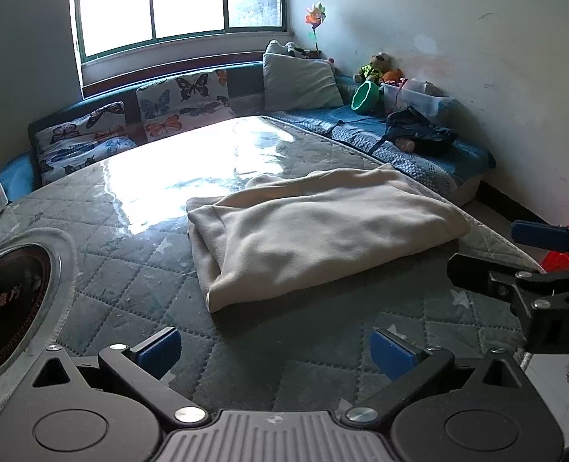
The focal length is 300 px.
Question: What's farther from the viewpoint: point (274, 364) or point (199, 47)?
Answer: point (199, 47)

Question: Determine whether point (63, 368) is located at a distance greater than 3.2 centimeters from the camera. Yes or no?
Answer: yes

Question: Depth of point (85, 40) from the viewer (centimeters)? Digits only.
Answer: 171.0

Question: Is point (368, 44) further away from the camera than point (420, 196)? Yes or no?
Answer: yes

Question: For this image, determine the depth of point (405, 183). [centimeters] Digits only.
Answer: 34.3

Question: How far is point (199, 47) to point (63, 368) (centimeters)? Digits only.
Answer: 288.7

